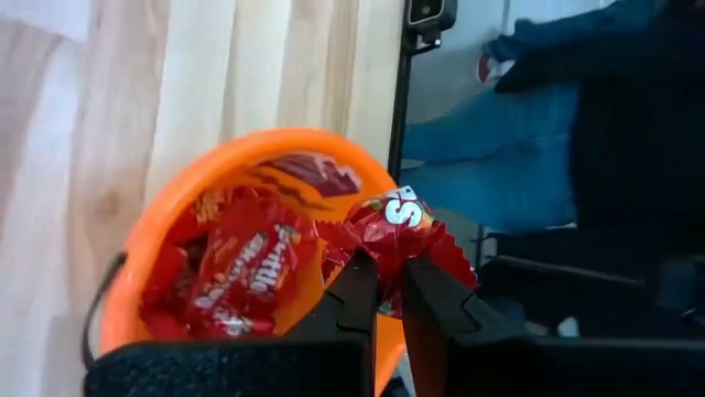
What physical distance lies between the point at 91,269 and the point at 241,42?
19.5 centimetres

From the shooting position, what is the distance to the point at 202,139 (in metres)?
0.266

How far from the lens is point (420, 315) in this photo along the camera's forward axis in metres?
0.082

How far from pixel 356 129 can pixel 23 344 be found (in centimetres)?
29.7

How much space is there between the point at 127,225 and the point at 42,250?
4.5 centimetres

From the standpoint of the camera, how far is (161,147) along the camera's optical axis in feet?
0.813

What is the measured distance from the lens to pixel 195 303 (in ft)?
0.715

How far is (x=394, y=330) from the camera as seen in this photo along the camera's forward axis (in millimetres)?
227

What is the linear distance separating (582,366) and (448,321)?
0.031m

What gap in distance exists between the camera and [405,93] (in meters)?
0.412

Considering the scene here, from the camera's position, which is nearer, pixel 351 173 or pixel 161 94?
pixel 351 173

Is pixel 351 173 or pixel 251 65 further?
pixel 251 65

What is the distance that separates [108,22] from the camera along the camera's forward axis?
22.3 centimetres

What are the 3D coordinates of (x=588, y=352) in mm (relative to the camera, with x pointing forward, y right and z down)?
(35, 23, 15)

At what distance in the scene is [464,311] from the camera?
6.7cm

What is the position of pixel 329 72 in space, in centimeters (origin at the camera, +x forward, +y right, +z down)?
(33.9, -2.5, -12.3)

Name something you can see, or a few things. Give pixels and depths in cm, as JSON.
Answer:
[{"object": "wrapper", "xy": [388, 263], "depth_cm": 9.7}, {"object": "red wrapped candy", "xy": [392, 227], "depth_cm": 9.6}]

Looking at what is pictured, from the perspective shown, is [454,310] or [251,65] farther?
[251,65]
